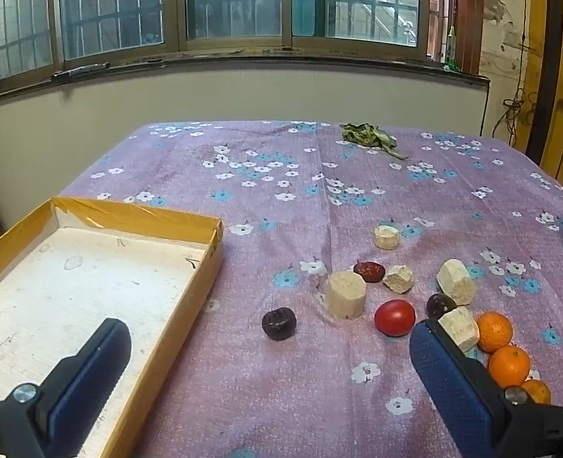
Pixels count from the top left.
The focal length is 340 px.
### Which is at less depth: the spot at pixel (529, 260) or the spot at pixel (519, 140)?
spot at pixel (529, 260)

### From the camera's point of view, is the spot at pixel (271, 6) or the spot at pixel (403, 150) farther away?
spot at pixel (271, 6)

### How far into the scene is the spot at pixel (306, 375), counting from the camera? Measure in m. A rough figure will do.
0.2

### How much is the distance from the spot at pixel (231, 19) to the spot at pixel (460, 97)? Measure in m. A rough figure will do.
1.1

### What's the as-the-crow-flies distance from the spot at pixel (519, 140) to the spot at pixel (529, 260)? Measure in m. A rough figure will do.
1.4

